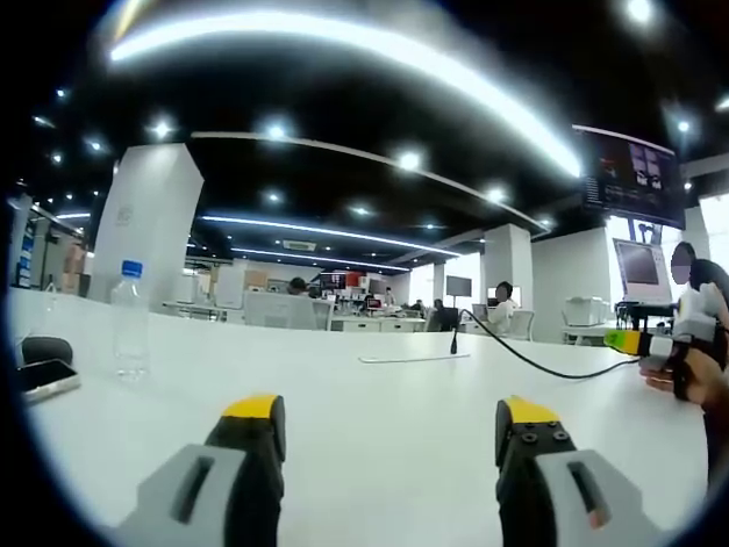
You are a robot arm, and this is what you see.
Which of the two, the surface at (x=273, y=381) or the white desk located at (x=379, y=402), is further from the camera?
Answer: The surface at (x=273, y=381).
Give the depth of the surface at (x=517, y=90) relative to the camera. Give it in cm.
Answer: 147.5 cm.
Tell me whether the surface at (x=208, y=216) is closer to the camera than the surface at (x=387, y=373). Answer yes or no.
Answer: No.
Tell me: the surface at (x=488, y=215) or the surface at (x=537, y=361), which is nearer the camera?
Answer: The surface at (x=537, y=361).
